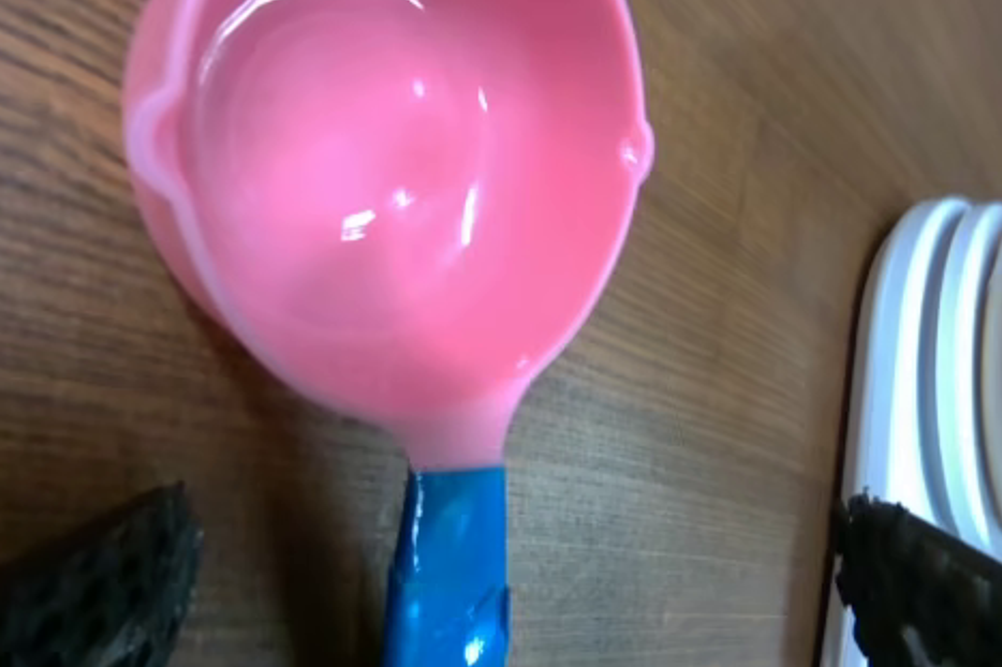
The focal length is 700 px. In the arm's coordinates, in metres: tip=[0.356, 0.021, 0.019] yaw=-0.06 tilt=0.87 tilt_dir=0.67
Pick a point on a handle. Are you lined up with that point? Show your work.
Handle: pixel (447, 582)
Where the gripper would land if lowered straight down: (501, 523)
Error right in the picture ≈ -0.008 m
Error up in the picture ≈ -0.006 m
Picture right, in the arm's axes = (cos(yaw), sin(yaw)) = (cos(-0.06), sin(-0.06)) = (0.998, -0.060)
Picture up, in the arm's axes = (-sin(yaw), cos(yaw)) = (0.060, 0.998)
Move = error right * picture right + error up * picture up = -0.008 * (0.998, -0.060) + (-0.006) * (0.060, 0.998) = (-0.008, -0.006) m
Goal = tip + move = (0.356, 0.021) + (-0.008, -0.006) = (0.348, 0.015) m
Distance to move = sqrt((-0.008)^2 + (-0.006)^2) = 0.010 m
Lined up (within 0.02 m)? 0.010 < 0.02, so yes
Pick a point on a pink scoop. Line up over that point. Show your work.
Pink scoop: pixel (389, 136)
Where the gripper would land if lowered straight down: (501, 523)
Error right in the picture ≈ -0.007 m
Error up in the picture ≈ 0.061 m
Picture right, in the arm's axes = (cos(yaw), sin(yaw)) = (cos(-0.06), sin(-0.06)) = (0.998, -0.060)
Picture up, in the arm's axes = (-sin(yaw), cos(yaw)) = (0.060, 0.998)
Move = error right * picture right + error up * picture up = -0.007 * (0.998, -0.060) + 0.061 * (0.060, 0.998) = (-0.003, 0.061) m
Goal = tip + move = (0.356, 0.021) + (-0.003, 0.061) = (0.353, 0.082) m
Distance to move = sqrt((-0.003)^2 + 0.061^2) = 0.061 m
Lined up before moving (within 0.02 m)? 0.061 >= 0.02, so no
